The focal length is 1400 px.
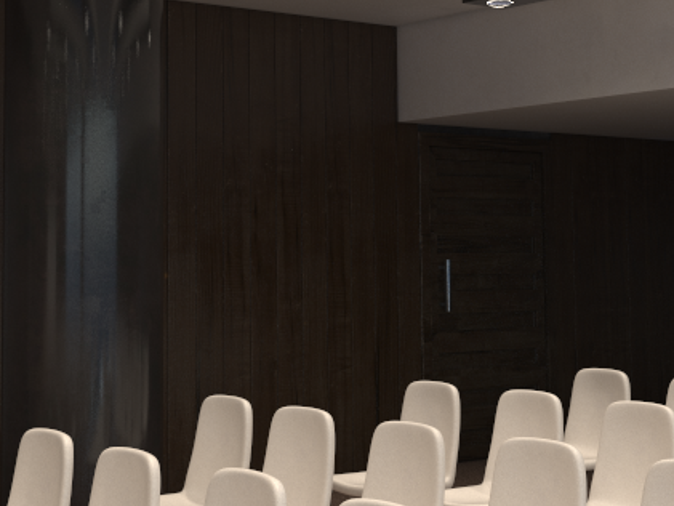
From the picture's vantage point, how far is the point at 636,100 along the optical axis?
8.85 m

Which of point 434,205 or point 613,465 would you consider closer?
point 613,465

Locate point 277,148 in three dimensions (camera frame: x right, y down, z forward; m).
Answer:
(-0.40, -0.71, 9.41)

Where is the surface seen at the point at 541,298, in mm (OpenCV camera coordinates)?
(1568, 340, 11025)

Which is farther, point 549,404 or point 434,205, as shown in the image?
point 434,205

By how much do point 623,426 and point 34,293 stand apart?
2.73 m

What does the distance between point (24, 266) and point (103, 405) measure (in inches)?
29.7

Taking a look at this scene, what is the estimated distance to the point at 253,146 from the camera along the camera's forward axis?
30.5ft

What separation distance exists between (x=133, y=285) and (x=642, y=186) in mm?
6205

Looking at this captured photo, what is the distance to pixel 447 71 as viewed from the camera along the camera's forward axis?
9.69 m

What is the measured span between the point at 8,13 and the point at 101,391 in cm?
190

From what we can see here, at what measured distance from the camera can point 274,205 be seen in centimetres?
939

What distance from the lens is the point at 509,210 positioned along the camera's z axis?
10854 mm

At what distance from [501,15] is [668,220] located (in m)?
3.41

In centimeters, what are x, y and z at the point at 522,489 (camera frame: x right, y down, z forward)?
(60, 77, 476)

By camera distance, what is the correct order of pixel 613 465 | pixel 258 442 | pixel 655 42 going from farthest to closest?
pixel 258 442
pixel 655 42
pixel 613 465

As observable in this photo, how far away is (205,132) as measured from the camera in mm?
9043

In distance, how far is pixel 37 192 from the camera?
6.58 metres

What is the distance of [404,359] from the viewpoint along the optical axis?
398 inches

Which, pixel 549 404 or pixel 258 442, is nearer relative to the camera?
pixel 549 404

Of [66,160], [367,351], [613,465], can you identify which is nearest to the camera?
[613,465]

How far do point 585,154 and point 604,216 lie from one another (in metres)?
0.54

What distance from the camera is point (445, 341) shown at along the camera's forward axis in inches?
409
